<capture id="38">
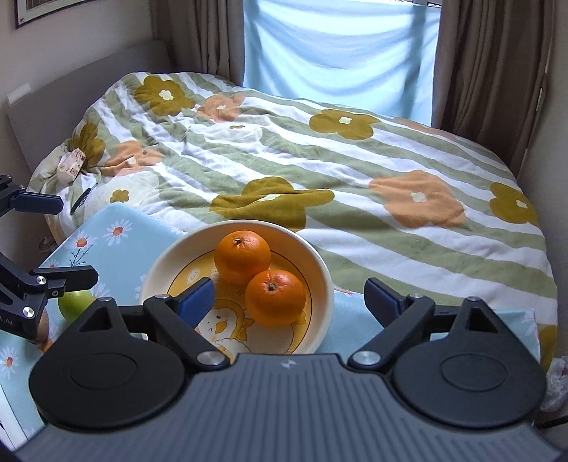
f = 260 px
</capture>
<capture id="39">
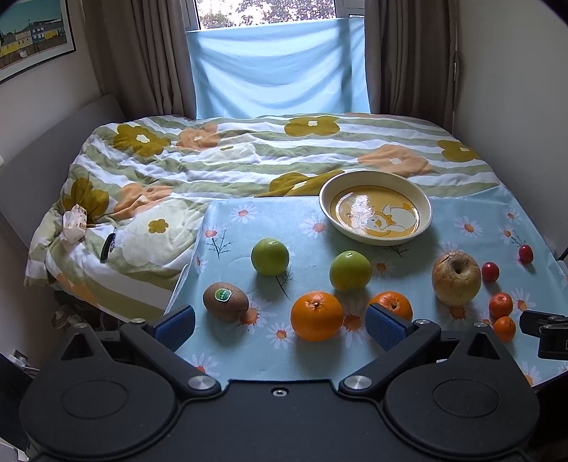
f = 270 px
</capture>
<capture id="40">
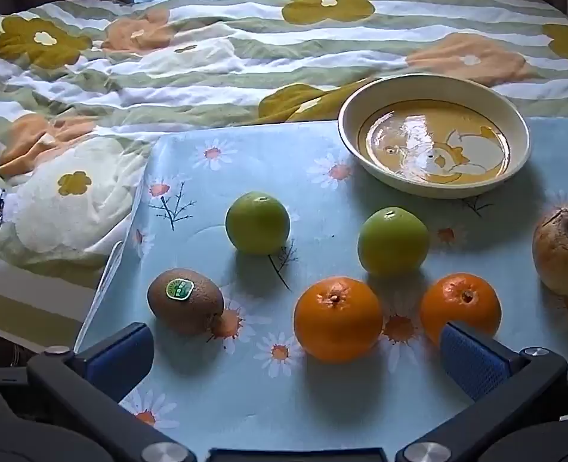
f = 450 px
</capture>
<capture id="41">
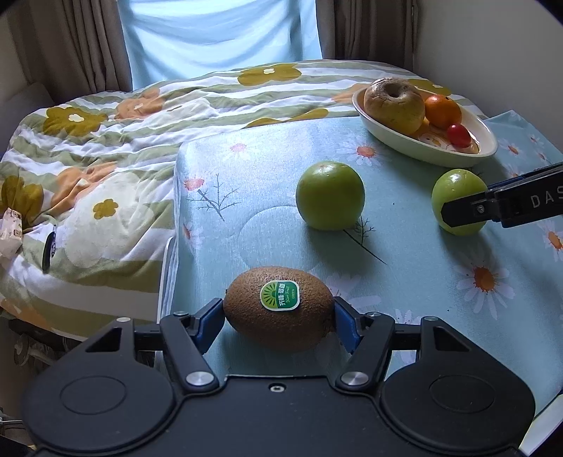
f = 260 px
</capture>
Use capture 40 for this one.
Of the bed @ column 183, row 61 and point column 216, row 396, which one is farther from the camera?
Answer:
The bed @ column 183, row 61.
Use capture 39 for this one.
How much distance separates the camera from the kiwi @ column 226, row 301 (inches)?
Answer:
12.5 inches.
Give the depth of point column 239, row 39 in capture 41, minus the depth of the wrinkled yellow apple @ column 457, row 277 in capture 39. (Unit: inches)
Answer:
34.3 inches.
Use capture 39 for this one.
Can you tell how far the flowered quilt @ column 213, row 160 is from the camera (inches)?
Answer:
41.9 inches.
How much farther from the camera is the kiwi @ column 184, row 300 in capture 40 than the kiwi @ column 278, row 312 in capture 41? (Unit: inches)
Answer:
7.7 inches.
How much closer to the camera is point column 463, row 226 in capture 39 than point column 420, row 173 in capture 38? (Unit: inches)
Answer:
13.7 inches.
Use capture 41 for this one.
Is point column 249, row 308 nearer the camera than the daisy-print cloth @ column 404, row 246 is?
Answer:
Yes.
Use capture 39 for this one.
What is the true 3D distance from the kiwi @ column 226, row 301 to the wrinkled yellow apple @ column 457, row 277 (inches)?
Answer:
11.4 inches.
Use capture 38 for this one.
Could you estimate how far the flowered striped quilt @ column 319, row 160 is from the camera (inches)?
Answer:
32.4 inches.
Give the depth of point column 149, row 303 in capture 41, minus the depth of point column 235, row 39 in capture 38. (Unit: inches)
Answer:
-31.6 inches.
